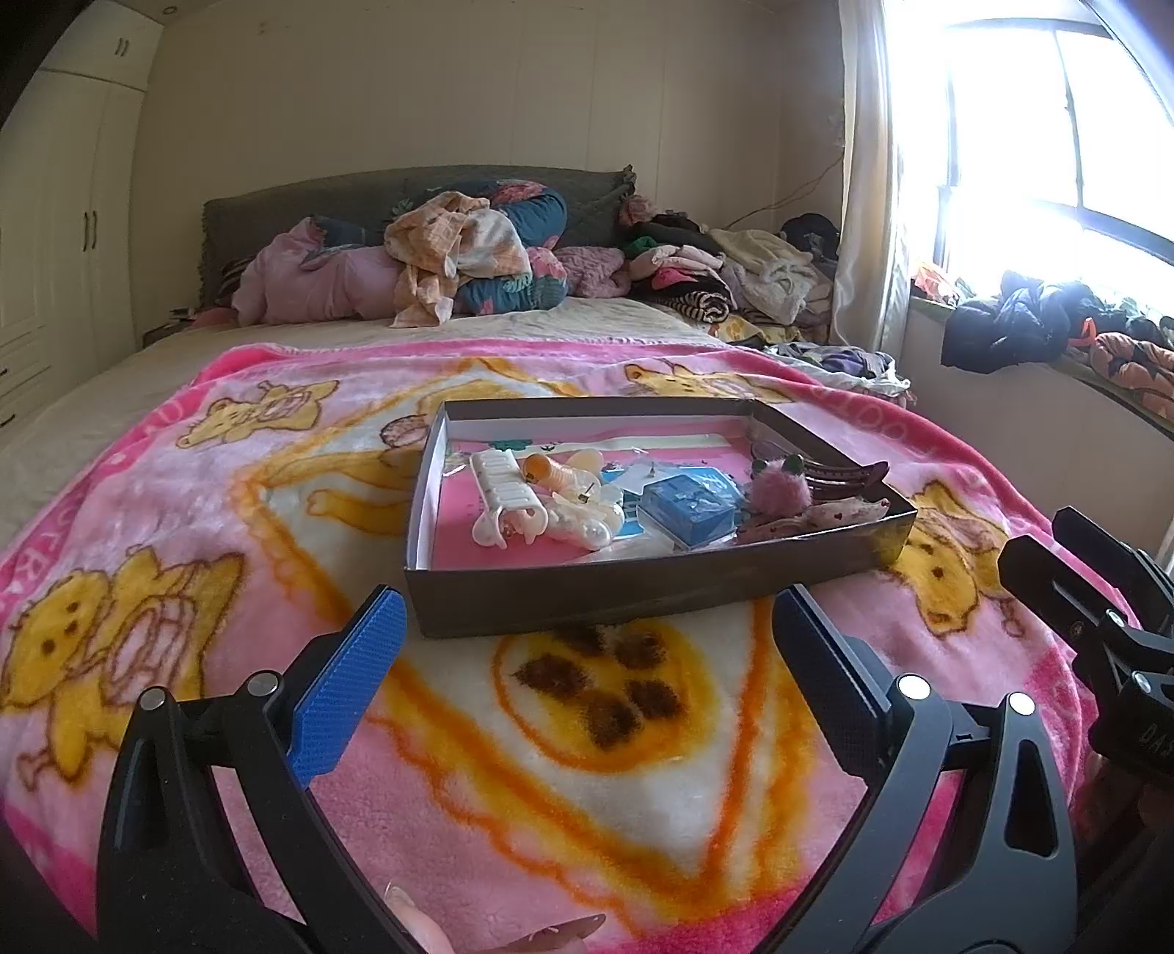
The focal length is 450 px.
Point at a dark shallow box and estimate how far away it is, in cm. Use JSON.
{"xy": [519, 597], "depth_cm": 18.6}
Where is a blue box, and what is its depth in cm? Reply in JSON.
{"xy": [682, 505], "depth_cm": 21.6}
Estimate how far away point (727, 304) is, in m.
1.629
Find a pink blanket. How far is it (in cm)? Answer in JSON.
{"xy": [234, 528], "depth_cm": 23.3}
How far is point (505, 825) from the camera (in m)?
0.116
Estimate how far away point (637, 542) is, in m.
0.242
